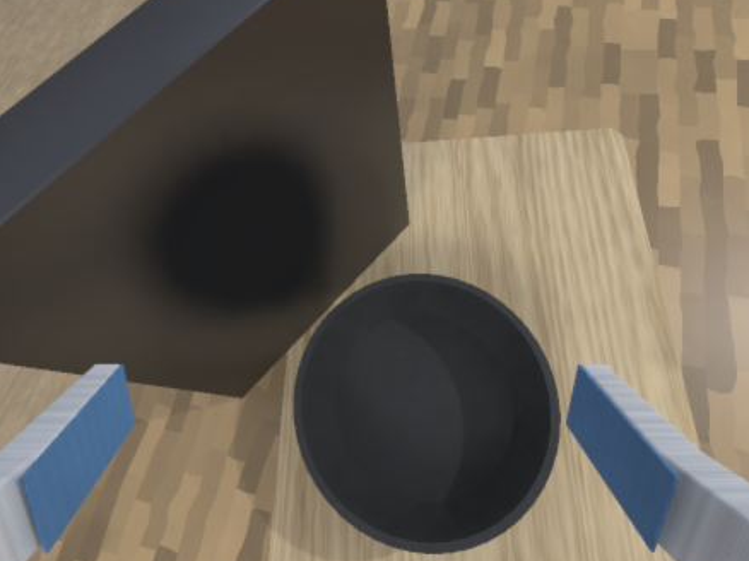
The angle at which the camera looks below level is 71 degrees.
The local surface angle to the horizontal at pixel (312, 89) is 90 degrees.
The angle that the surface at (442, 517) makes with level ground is 68 degrees.
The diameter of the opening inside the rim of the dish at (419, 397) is 0.139 metres.
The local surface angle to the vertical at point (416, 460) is 90 degrees.
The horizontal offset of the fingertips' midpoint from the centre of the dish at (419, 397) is 0.015 metres.
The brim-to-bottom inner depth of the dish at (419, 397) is 0.044 metres.
